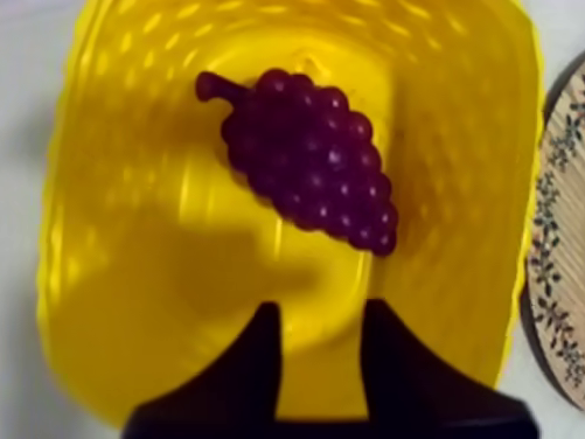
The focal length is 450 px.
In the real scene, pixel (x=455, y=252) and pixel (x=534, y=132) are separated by 0.076 m, point to point.
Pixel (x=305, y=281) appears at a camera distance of 0.272 m.
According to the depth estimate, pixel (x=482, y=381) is 0.166 m from the camera.
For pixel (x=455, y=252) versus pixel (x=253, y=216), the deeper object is pixel (x=253, y=216).
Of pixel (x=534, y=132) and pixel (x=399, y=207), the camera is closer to pixel (x=534, y=132).
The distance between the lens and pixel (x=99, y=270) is 0.201 m.
